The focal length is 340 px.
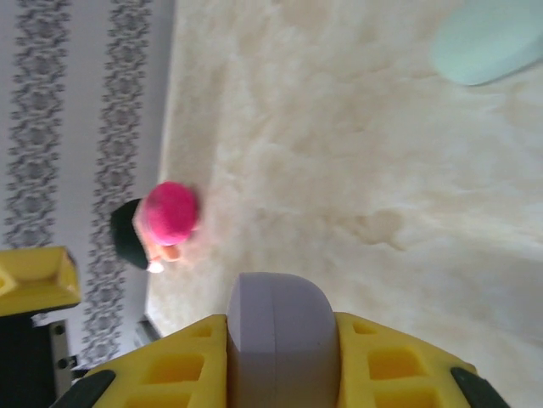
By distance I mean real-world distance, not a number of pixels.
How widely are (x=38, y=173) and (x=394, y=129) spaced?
608 millimetres

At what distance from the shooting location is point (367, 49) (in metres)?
0.253

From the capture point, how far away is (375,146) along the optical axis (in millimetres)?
242

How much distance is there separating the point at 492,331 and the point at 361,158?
5.42 inches

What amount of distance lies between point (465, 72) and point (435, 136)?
44mm

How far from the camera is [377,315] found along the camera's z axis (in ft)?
0.767

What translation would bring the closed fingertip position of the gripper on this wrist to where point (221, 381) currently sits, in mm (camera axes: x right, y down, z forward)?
(-11, -1, -28)

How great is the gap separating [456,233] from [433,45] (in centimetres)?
10.7

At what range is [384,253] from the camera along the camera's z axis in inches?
9.13

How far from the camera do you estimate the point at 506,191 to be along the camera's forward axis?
17.4 cm

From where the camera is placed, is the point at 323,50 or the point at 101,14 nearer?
the point at 323,50

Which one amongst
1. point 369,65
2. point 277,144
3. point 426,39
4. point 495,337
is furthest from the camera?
point 277,144

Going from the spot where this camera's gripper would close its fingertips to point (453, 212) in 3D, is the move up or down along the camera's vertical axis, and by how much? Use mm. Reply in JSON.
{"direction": "up", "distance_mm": 32}

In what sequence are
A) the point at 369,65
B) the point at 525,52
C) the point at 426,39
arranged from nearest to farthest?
the point at 525,52
the point at 426,39
the point at 369,65

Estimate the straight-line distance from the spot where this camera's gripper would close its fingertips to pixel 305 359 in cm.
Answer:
2.2

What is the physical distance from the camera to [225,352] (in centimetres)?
7.3

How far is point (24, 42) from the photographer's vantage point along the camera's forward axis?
0.546 metres

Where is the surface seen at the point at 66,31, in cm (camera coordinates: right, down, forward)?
(-35.9, -30.7, 57.7)

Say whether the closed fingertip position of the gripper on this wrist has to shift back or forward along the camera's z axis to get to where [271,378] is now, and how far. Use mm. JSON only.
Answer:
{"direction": "back", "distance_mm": 22}

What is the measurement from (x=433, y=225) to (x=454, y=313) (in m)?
0.052

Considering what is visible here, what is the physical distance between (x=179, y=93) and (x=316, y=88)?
36.3 cm

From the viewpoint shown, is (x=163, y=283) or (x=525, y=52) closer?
(x=525, y=52)

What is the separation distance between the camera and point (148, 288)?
0.665 meters

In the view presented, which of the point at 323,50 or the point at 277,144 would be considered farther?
the point at 277,144

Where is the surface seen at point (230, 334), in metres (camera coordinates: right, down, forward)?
(-0.010, 0.030, 0.079)

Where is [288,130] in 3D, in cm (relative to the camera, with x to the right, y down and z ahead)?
(1.6, -7.5, 32.8)

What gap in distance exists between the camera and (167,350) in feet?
0.233
